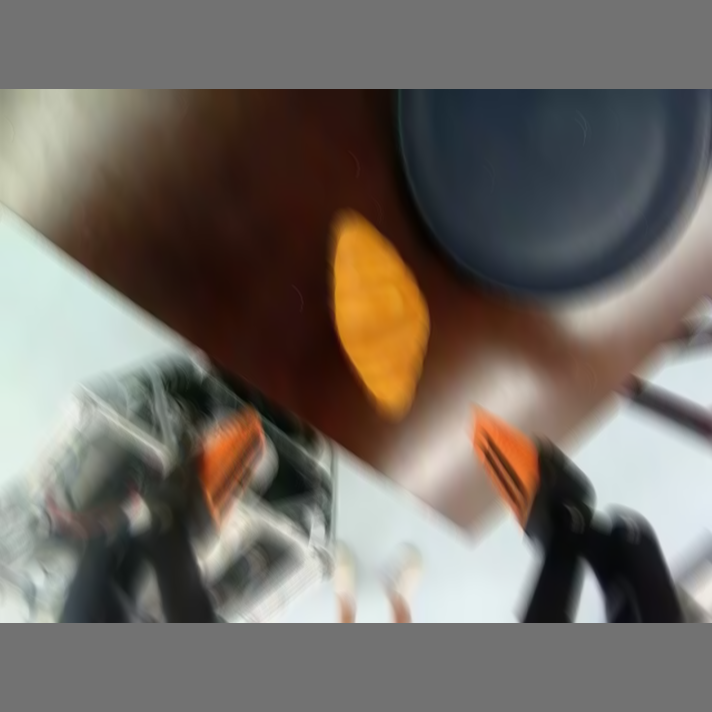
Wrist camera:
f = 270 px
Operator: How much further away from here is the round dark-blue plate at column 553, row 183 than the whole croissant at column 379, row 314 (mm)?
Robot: 28 mm
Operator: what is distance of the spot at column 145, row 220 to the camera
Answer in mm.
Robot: 189 mm
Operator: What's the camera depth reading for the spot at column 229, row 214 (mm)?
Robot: 194 mm
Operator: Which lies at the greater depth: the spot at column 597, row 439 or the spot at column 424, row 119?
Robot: The spot at column 597, row 439
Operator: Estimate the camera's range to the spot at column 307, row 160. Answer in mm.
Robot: 190 mm
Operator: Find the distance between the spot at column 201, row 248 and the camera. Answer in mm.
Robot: 197 mm
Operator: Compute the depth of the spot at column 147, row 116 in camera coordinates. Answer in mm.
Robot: 172 mm
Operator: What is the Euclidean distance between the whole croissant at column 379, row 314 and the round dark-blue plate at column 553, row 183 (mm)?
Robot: 181 mm
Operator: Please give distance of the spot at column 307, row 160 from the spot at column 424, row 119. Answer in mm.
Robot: 87 mm
